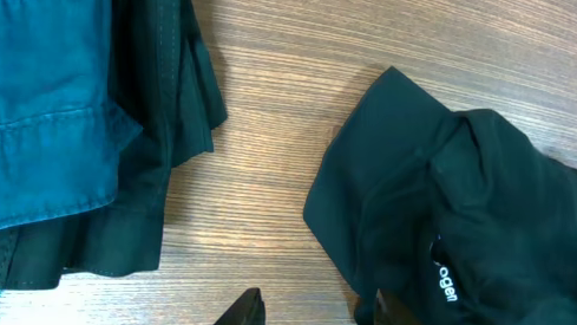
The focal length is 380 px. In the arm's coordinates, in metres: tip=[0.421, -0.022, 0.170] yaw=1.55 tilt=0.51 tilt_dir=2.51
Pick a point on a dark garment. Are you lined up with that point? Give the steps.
Dark garment: pixel (103, 241)
Spot straight below the gripper: (242, 206)
Error right in the picture ≈ -0.077 m
Error up in the picture ≈ -0.010 m
Picture right, in the arm's axes = (cos(yaw), sin(yaw)) = (cos(1.55), sin(1.55)) = (0.021, 1.000)
Picture up, in the arm's axes = (-sin(yaw), cos(yaw)) = (-1.000, 0.021)
Move = error right × picture right + error up × picture up = -0.077 × (0.021, 1.000) + (-0.010) × (-1.000, 0.021) = (0.008, -0.077) m
Target = tip + move = (0.421, -0.022) + (0.008, -0.077) = (0.429, -0.099) m
Distance to move = √(0.008² + (-0.077)²) = 0.077 m
Lined up (within 0.02 m)? 0.077 ≥ 0.02, so no
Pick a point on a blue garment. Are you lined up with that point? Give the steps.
Blue garment: pixel (40, 132)
Spot straight below the gripper: (242, 206)
Error right in the picture ≈ -0.088 m
Error up in the picture ≈ 0.045 m
Picture right, in the arm's axes = (cos(yaw), sin(yaw)) = (cos(1.55), sin(1.55)) = (0.021, 1.000)
Picture up, in the arm's axes = (-sin(yaw), cos(yaw)) = (-1.000, 0.021)
Move = error right × picture right + error up × picture up = -0.088 × (0.021, 1.000) + 0.045 × (-1.000, 0.021) = (-0.047, -0.087) m
Target = tip + move = (0.421, -0.022) + (-0.047, -0.087) = (0.374, -0.109) m
Distance to move = √((-0.047)² + (-0.087)²) = 0.099 m
Lined up (within 0.02 m)? 0.099 ≥ 0.02, so no
